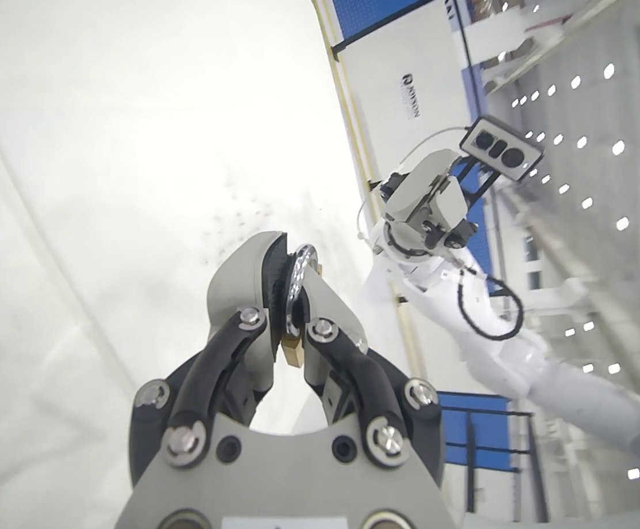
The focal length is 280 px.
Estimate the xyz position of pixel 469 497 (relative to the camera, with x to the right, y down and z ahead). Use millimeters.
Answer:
(899, 1395, 1646)

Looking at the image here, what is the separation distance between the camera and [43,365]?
0.126m

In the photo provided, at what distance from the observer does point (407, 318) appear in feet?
13.882

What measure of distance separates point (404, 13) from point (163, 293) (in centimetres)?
331.9

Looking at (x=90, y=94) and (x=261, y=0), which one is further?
(x=261, y=0)

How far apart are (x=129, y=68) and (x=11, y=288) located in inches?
6.63

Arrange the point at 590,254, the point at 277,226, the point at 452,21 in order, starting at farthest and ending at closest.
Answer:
the point at 590,254 → the point at 452,21 → the point at 277,226

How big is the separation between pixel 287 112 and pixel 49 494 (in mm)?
441

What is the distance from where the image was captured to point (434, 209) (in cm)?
19.9

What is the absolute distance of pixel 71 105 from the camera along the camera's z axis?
14.4cm

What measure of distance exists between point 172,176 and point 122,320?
0.115m

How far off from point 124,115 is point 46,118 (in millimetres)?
50

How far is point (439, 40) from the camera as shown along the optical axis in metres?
2.414

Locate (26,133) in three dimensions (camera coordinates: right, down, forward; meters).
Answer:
(-0.158, -0.071, 0.124)

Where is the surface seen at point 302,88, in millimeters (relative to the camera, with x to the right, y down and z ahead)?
(-28, -287, 437)

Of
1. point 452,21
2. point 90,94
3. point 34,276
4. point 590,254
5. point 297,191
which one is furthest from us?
point 590,254

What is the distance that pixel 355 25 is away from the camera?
259.2 centimetres

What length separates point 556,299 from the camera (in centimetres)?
481.0

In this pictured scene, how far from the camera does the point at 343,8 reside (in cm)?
256.2

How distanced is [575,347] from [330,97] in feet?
21.291

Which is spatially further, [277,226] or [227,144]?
[277,226]

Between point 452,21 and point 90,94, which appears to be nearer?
point 90,94

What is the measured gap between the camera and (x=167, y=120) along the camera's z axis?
205 mm
